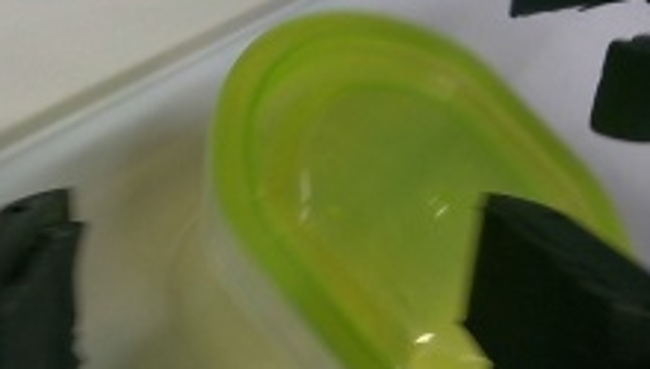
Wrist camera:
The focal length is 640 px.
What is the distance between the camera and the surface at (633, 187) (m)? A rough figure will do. about 0.31 metres
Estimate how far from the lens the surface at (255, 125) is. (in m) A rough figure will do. about 0.12 metres
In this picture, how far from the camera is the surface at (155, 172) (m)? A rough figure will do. about 0.18 metres
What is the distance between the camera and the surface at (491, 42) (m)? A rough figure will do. about 0.32 metres
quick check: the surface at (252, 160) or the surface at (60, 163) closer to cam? the surface at (252, 160)
